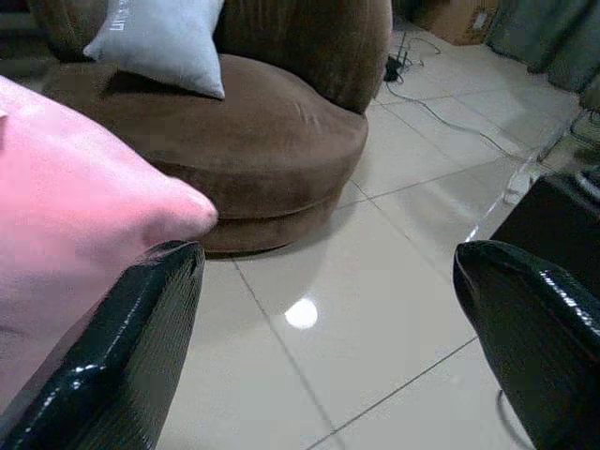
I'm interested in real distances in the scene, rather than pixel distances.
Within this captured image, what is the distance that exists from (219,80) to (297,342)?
597 mm

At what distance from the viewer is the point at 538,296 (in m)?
0.071

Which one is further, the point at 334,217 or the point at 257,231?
the point at 334,217

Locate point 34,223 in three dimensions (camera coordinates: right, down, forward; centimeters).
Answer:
(-9.4, 0.1, 13.6)

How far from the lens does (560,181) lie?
999 mm

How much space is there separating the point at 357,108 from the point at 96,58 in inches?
22.87

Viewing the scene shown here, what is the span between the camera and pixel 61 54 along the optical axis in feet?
2.849

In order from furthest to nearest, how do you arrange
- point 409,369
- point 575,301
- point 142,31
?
point 409,369 → point 142,31 → point 575,301

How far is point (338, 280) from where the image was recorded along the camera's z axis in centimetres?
100.6

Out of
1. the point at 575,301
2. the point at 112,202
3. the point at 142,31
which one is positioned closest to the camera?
the point at 575,301

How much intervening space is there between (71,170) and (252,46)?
1.024 meters

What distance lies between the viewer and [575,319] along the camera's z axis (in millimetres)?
64

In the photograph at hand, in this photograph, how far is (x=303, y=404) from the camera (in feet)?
2.561

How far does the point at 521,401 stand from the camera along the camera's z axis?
3.09 inches

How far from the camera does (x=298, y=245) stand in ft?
3.511

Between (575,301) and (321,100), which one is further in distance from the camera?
(321,100)

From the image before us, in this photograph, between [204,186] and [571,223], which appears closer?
[204,186]

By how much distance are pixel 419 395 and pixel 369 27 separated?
831 millimetres

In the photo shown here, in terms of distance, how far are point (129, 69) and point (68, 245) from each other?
2.333 ft

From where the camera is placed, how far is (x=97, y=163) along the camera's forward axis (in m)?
0.151

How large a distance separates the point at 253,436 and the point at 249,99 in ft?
2.247

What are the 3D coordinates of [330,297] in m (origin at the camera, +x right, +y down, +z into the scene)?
(0.079, 0.191, 0.962)

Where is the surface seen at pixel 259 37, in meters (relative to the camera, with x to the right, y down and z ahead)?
(-0.108, -0.503, 1.041)
